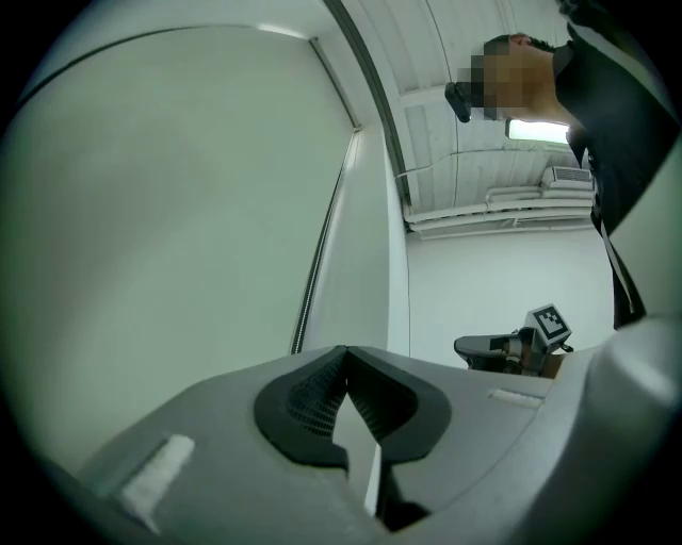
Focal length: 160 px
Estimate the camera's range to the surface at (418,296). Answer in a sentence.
Along the camera's viewing axis, the surface at (418,296) is 169.6 centimeters out.
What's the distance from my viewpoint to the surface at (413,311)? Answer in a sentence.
Seen from the camera, the surface at (413,311) lies at a depth of 165.2 centimeters.
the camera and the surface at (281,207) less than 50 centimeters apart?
Yes
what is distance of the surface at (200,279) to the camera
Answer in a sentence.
From the lens, the surface at (200,279) is about 20.4 centimeters away.
